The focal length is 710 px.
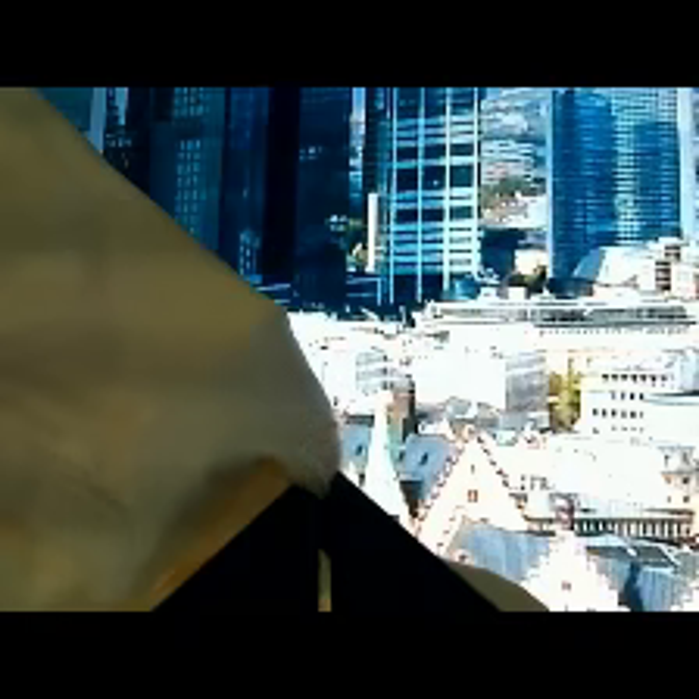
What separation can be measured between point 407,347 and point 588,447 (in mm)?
94

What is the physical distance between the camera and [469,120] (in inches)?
13.91

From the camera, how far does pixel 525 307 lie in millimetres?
336

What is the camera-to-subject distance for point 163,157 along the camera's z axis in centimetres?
39.4

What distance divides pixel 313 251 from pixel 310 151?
54mm

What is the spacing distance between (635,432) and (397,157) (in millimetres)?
174

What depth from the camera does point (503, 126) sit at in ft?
1.144

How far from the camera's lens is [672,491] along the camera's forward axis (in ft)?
1.017

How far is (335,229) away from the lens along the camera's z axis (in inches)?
14.37

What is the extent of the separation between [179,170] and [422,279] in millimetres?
148

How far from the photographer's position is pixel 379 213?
14.18 inches

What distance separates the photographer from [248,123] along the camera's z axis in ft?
1.259

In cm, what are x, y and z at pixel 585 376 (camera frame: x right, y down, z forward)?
(12.8, -0.6, 32.5)

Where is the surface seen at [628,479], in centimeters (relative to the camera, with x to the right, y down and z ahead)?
(14.3, 4.0, 31.5)

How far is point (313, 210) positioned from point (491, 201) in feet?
0.291

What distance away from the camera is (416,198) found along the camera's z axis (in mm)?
356

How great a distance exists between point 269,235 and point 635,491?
0.214 meters

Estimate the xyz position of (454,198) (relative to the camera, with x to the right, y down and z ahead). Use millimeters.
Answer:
(74, -93, 351)
